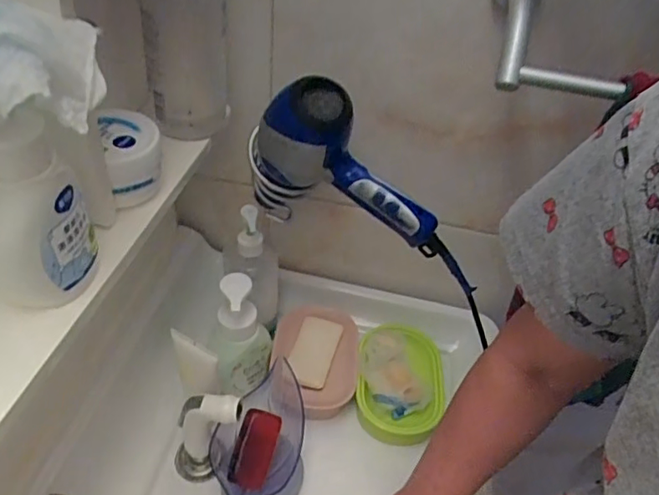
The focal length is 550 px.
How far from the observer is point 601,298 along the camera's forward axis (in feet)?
1.055

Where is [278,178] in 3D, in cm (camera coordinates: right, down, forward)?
(-5.4, -7.3, 57.9)

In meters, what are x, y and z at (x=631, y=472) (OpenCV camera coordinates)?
(0.160, 0.119, 0.289)

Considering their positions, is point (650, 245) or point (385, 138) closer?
point (650, 245)

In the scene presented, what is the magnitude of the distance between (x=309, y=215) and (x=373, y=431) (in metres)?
0.284

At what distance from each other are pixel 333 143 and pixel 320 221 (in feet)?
0.737

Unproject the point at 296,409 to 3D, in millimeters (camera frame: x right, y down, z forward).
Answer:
(-38, 188, 635)

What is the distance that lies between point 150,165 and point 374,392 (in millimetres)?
371

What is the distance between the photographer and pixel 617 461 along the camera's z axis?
30.0cm

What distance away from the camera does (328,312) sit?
0.752 metres

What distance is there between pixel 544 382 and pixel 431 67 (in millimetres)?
317

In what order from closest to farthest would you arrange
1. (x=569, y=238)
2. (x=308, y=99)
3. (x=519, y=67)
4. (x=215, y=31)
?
(x=569, y=238), (x=519, y=67), (x=308, y=99), (x=215, y=31)

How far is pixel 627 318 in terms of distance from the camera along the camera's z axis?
1.058 feet

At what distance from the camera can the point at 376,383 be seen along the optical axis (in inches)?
25.70

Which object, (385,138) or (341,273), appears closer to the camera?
(385,138)

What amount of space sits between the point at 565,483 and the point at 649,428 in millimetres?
380

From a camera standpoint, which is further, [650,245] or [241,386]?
[241,386]

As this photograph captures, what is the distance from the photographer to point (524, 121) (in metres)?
0.600

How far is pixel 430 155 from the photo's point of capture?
61.9 cm

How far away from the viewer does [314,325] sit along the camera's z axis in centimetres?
73.9

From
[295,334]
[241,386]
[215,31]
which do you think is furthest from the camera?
[295,334]

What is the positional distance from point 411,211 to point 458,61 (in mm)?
159

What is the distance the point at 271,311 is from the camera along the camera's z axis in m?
0.700
